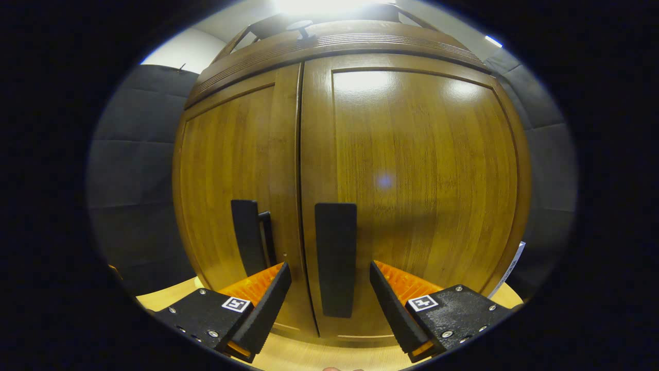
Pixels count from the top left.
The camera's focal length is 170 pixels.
**Question:** If I'm looking through this camera, how far away is the point at (274, 153), in centimetres? Format: JSON
**Answer:** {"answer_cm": 14.4}

**Question:** If I'm looking through this camera, how far away is the point at (434, 113), in centimetres? Format: JSON
**Answer:** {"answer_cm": 11.5}

**Question:** If I'm looking through this camera, how far away is the point at (422, 252), in centimetres? Format: JSON
**Answer:** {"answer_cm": 12.9}

**Question:** If I'm looking through this camera, how far away is the point at (446, 208), in centimetres? Format: JSON
**Answer:** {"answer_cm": 12.2}

